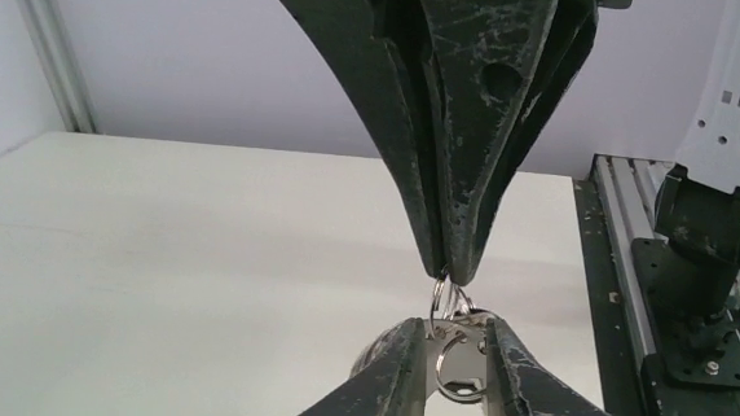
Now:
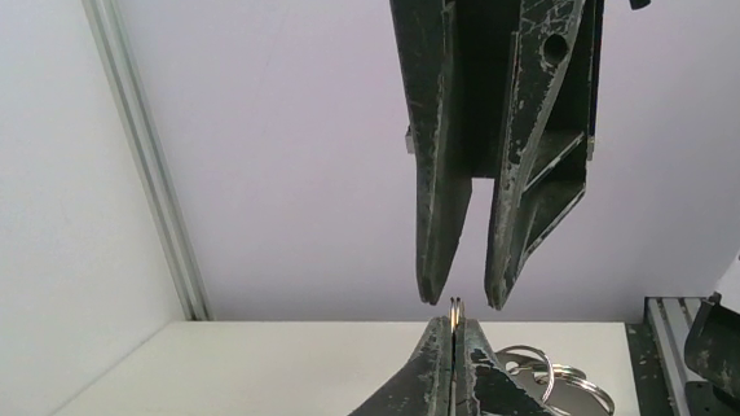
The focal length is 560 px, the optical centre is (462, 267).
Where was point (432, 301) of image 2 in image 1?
moved
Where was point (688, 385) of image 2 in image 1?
[635, 242]
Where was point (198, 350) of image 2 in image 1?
[82, 165]
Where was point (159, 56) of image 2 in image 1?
out of view
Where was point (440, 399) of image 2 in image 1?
on the gripper
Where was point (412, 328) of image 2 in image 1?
[340, 162]
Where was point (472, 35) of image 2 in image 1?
moved
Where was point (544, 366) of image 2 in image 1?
hidden
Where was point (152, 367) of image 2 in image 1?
[21, 178]
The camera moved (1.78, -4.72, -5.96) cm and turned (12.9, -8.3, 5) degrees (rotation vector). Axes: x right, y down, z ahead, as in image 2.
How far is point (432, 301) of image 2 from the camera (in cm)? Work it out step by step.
In image 1: it moved, so can't triangulate
Depth ~ 17.6 cm
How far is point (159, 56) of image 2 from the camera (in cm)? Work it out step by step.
In image 1: out of view, so can't triangulate
Depth ~ 77.8 cm
